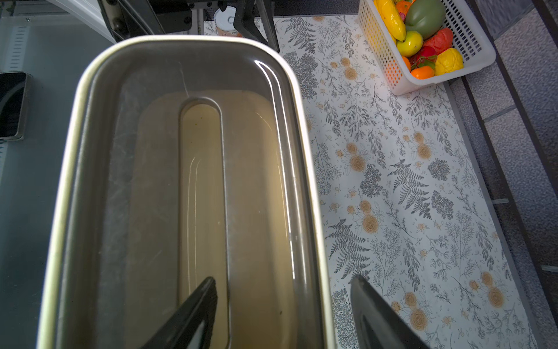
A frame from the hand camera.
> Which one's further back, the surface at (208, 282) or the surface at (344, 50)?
The surface at (344, 50) sits farther back.
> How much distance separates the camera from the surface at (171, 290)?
It's about 4.5 inches away.
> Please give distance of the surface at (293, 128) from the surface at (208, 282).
About 3.4 inches apart.
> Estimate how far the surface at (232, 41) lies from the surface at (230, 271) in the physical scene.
They're about 5.2 inches apart.
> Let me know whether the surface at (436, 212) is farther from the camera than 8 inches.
Yep
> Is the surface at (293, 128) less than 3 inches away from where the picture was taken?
Nope
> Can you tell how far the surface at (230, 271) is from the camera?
Maybe 4.7 inches.
